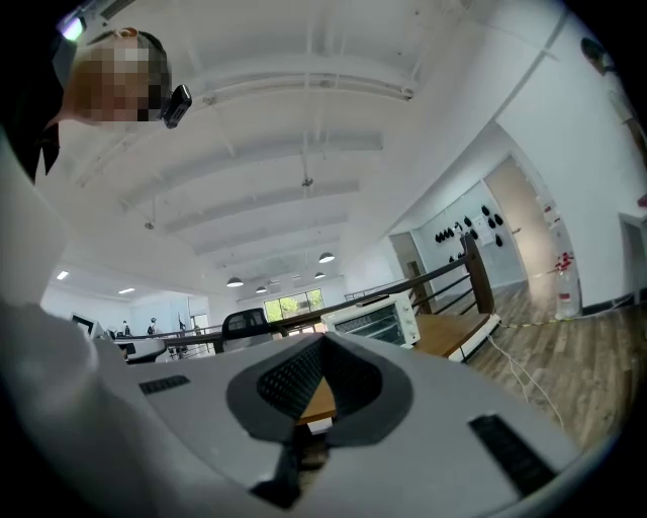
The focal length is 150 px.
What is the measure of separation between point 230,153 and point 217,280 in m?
5.517

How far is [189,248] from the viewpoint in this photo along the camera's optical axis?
4.046 metres

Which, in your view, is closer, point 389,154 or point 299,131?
point 299,131

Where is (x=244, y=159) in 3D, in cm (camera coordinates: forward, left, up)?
(220.4, 137.1, 167.5)

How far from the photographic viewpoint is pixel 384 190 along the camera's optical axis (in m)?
3.014

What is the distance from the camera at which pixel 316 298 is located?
289.09 inches

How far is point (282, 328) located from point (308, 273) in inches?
263.19

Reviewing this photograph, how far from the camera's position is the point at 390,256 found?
4115 mm

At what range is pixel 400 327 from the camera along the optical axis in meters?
0.649

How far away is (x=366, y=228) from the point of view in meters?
4.200

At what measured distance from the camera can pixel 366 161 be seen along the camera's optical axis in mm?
3119

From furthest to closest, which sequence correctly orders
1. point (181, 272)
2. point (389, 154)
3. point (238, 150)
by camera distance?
point (181, 272) > point (389, 154) > point (238, 150)

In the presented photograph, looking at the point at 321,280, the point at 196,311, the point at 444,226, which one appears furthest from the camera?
the point at 321,280

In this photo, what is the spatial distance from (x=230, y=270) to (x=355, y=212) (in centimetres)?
531.5

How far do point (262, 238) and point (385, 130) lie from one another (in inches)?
169.93

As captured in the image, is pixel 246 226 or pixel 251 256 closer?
pixel 246 226

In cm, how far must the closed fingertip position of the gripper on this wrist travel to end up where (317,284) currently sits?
753.8

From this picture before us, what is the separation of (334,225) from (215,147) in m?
4.062

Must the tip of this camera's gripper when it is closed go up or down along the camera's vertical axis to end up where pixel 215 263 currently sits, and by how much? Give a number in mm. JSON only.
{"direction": "down", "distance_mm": 231}

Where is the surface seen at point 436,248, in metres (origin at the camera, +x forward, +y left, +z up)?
(4.008, -3.418, 0.236)

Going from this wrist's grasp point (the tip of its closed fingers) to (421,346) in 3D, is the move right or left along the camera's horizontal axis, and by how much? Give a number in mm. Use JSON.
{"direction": "right", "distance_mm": 473}

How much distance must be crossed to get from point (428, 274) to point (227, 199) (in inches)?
157.89

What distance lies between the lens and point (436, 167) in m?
1.696

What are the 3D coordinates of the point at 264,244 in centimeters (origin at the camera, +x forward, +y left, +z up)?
(514.5, 207.6, 41.6)

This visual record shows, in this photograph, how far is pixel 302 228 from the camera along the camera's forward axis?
493.4 centimetres

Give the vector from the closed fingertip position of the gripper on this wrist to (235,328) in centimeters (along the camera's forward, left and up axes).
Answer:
(77.9, 58.7, -43.3)

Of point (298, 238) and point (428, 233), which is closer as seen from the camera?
point (428, 233)
